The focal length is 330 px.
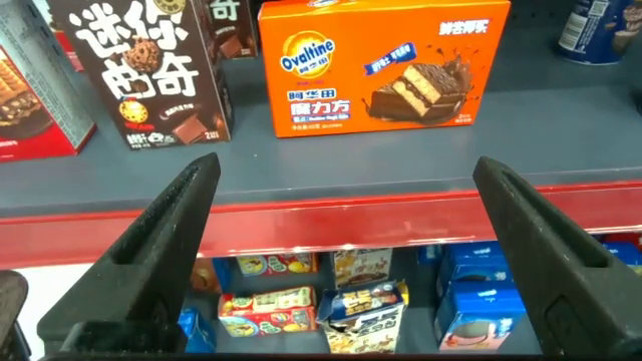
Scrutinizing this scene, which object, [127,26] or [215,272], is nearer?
[127,26]

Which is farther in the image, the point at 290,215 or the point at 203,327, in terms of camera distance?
the point at 203,327

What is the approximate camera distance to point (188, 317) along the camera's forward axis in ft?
1.60

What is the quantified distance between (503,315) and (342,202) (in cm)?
36.8

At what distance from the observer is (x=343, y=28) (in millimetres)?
229

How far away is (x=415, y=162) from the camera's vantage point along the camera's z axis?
259 millimetres

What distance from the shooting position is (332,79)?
25.3 centimetres

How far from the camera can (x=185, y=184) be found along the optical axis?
10.5 centimetres

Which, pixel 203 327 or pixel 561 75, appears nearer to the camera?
pixel 561 75

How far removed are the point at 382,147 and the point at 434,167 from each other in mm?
44

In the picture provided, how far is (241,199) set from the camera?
24.2cm

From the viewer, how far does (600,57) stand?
0.37 metres

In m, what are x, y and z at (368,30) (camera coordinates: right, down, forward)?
(0.034, -0.103, 0.232)

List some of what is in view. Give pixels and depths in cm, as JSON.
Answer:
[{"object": "orange box", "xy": [381, 65], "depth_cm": 24.9}]

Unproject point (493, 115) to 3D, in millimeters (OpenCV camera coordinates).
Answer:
(160, -57, 307)

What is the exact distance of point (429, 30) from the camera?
23.5cm

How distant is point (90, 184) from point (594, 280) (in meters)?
0.30

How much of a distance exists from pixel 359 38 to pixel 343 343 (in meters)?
0.39
